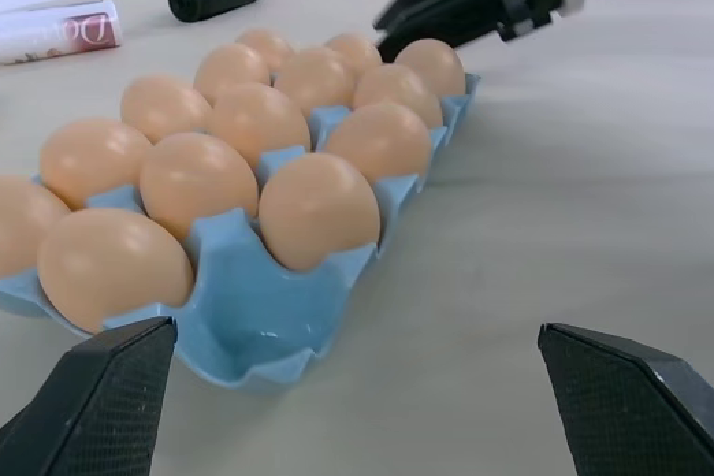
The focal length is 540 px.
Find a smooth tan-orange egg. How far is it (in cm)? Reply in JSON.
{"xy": [110, 261], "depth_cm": 14.5}
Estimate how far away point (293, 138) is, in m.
0.212
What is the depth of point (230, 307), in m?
0.164
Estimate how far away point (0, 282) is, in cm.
15.5
